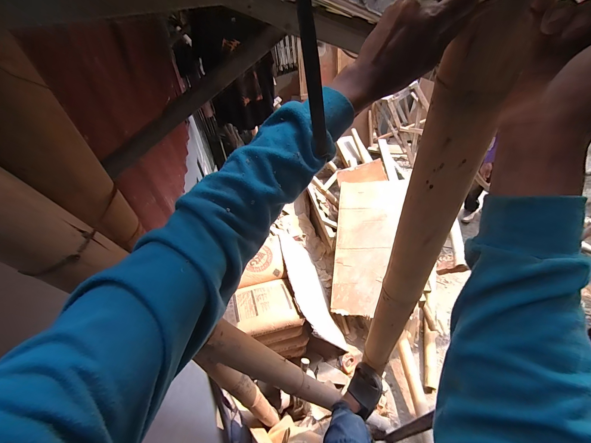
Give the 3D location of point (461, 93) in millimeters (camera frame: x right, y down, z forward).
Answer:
(199, -153, 316)

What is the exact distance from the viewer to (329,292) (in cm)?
214.9

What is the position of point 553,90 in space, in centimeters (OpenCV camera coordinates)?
(18.1, -9.2, 18.5)

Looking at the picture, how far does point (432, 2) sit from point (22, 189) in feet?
1.459

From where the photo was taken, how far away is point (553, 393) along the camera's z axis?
171mm

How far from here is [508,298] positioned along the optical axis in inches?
7.60

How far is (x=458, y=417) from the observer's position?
212mm

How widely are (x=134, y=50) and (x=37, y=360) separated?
1.474m

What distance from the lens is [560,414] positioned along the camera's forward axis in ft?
0.548

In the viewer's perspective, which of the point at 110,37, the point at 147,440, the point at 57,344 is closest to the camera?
the point at 57,344

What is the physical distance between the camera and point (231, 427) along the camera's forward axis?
1544mm

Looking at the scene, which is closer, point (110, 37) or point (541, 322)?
point (541, 322)

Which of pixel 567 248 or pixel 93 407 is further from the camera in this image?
pixel 567 248

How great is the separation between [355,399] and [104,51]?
5.059ft

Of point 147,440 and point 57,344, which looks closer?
point 57,344

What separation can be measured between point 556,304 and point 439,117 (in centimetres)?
26.4

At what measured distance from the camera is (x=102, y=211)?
0.342 metres

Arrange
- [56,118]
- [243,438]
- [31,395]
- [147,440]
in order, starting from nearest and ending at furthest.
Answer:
1. [31,395]
2. [56,118]
3. [147,440]
4. [243,438]

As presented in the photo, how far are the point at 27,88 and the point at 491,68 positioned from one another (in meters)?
0.492

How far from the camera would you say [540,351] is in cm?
17.8

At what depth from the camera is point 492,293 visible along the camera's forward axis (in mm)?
201

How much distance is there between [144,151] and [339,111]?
546 mm

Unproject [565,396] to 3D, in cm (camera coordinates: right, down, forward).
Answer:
(17.3, 11.2, 16.9)
